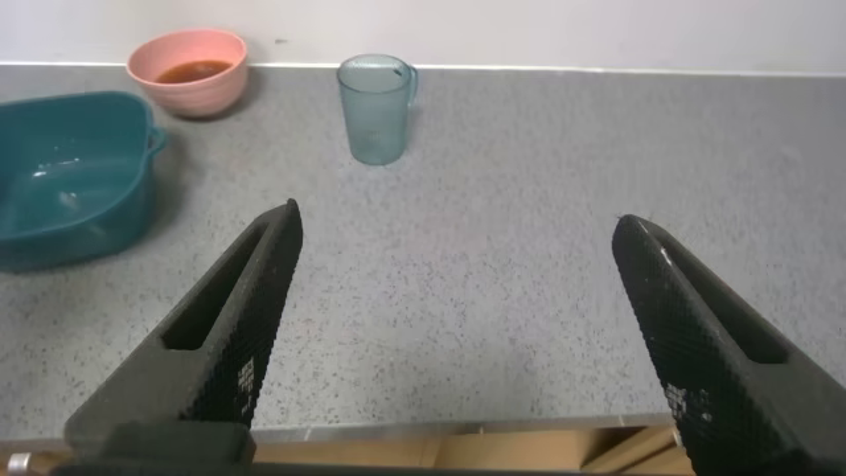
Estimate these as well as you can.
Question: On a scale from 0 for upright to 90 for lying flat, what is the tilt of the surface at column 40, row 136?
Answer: 19 degrees

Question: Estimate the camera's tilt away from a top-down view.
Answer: 39 degrees

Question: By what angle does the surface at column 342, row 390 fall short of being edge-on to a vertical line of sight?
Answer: 90 degrees

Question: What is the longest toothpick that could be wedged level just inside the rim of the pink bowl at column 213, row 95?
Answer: 0.138 m

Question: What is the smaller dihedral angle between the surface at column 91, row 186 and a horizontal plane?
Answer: 6 degrees

